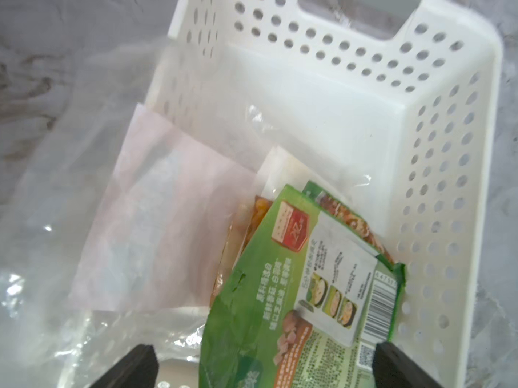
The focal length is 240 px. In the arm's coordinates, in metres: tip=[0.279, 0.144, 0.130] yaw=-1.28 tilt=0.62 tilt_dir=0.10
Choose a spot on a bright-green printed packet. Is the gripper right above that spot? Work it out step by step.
Bright-green printed packet: pixel (299, 320)
Where the gripper would land: (258, 330)
Error right in the picture: about 0.025 m
Error up in the picture: about 0.001 m
Picture right, in the arm's axes = (cos(yaw), sin(yaw)) = (cos(-1.28), sin(-1.28)) = (0.287, -0.958)
Picture up, in the arm's axes = (-sin(yaw), cos(yaw)) = (0.958, 0.287)
Move = error right * picture right + error up * picture up = 0.025 * (0.287, -0.958) + 0.001 * (0.958, 0.287) = (0.008, -0.024) m
Target = tip + move = (0.279, 0.144) + (0.008, -0.024) = (0.287, 0.120) m
Length of the move = sqrt(0.008^2 + (-0.024)^2) = 0.025 m
Lined up (within 0.02 m)? 0.025 >= 0.02, so no
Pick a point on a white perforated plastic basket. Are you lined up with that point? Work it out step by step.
White perforated plastic basket: pixel (450, 151)
Where the gripper would land: (258, 330)
Error right in the picture: about 0.147 m
Error up in the picture: about 0.108 m
Picture right, in the arm's axes = (cos(yaw), sin(yaw)) = (cos(-1.28), sin(-1.28)) = (0.287, -0.958)
Picture up, in the arm's axes = (-sin(yaw), cos(yaw)) = (0.958, 0.287)
Move = error right * picture right + error up * picture up = 0.147 * (0.287, -0.958) + 0.108 * (0.958, 0.287) = (0.146, -0.110) m
Target = tip + move = (0.279, 0.144) + (0.146, -0.110) = (0.425, 0.034) m
Length of the move = sqrt(0.146^2 + (-0.110)^2) = 0.183 m
Lined up (within 0.02 m)? 0.183 >= 0.02, so no
